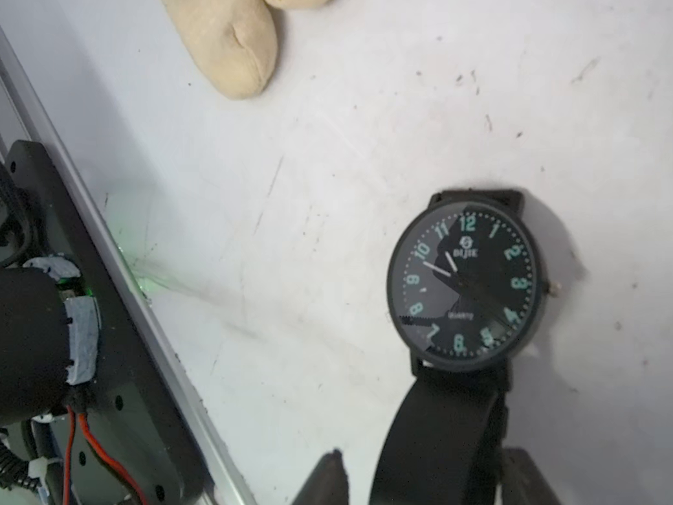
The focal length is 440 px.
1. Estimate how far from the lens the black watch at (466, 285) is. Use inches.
4.0 inches
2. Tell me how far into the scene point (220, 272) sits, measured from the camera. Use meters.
0.179 meters
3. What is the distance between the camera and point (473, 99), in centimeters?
11.3 centimeters
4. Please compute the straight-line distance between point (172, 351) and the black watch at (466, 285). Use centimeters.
14.0 centimeters
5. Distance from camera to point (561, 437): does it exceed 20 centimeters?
Nope
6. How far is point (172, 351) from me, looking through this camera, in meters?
0.199 meters
